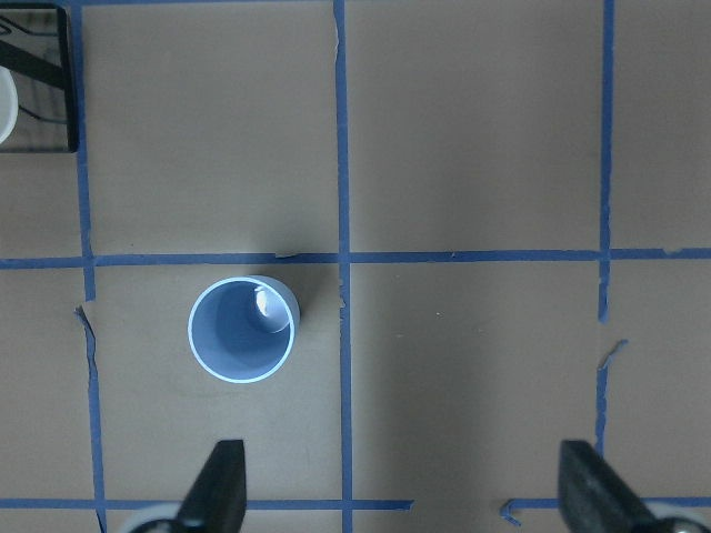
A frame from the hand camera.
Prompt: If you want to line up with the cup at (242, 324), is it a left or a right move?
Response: Left

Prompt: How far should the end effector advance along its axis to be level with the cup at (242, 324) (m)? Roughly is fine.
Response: Approx. 0.31 metres

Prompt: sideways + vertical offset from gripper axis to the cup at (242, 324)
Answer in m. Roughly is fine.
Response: Left: 0.12 metres / down: 0.03 metres

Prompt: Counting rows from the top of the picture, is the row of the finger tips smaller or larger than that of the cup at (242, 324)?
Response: Larger

